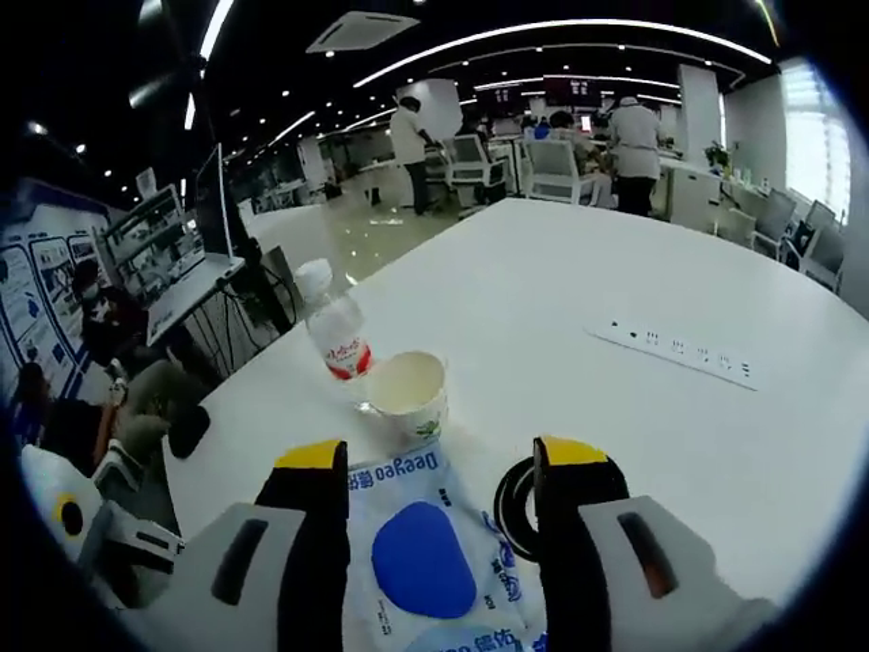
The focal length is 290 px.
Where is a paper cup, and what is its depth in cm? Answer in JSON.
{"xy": [405, 383], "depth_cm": 24.3}
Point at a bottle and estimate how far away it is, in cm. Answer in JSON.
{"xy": [333, 319], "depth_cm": 24.0}
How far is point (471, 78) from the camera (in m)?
4.115
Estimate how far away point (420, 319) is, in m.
0.439
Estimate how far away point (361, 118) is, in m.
4.713
